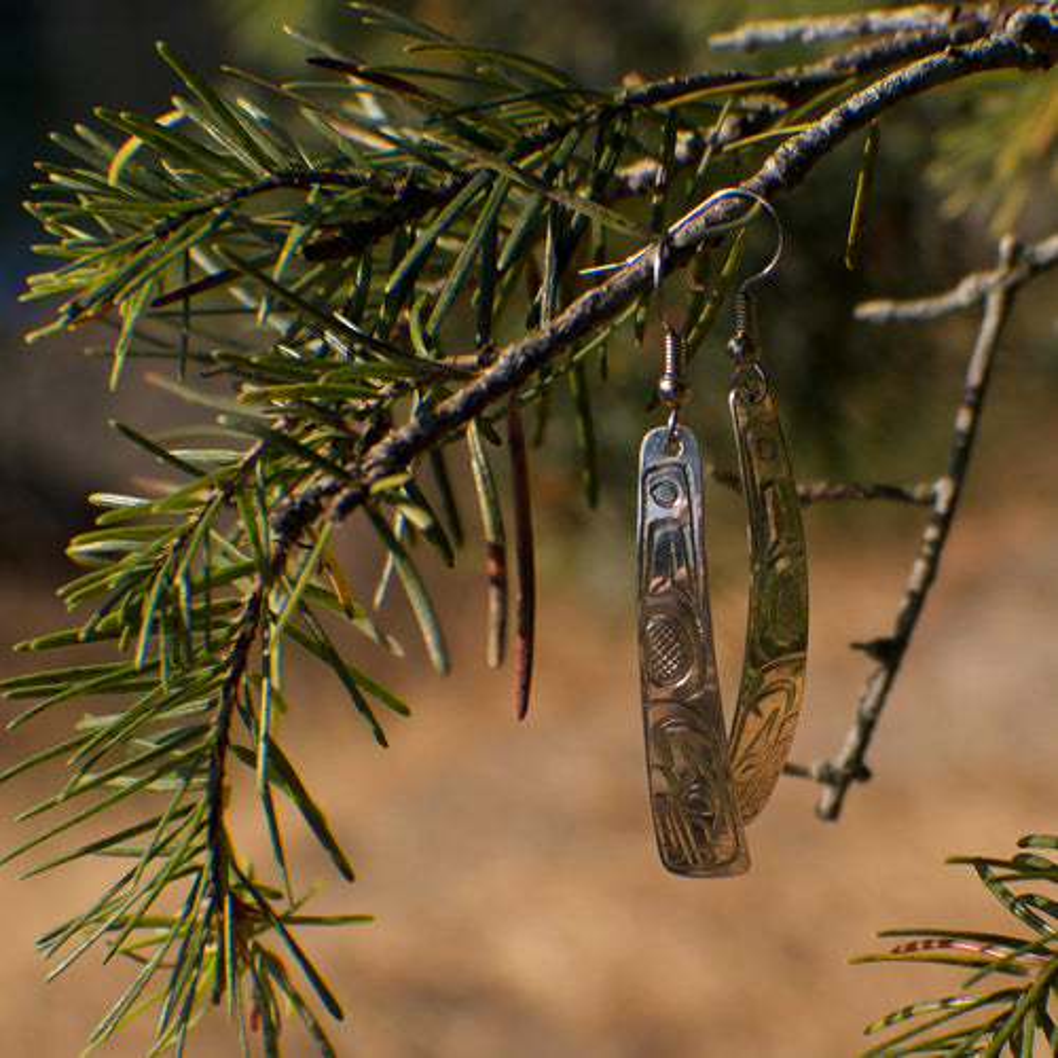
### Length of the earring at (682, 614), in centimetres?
6.5 centimetres, roughly.

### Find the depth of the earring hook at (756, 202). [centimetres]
Depth: 14.1 centimetres.

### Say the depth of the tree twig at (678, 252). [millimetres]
Somewhere near 142 millimetres.

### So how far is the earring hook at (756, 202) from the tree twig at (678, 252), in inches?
Roughly 0.3 inches in a straight line.

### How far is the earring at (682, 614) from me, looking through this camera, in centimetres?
I'd estimate 15.4 centimetres.

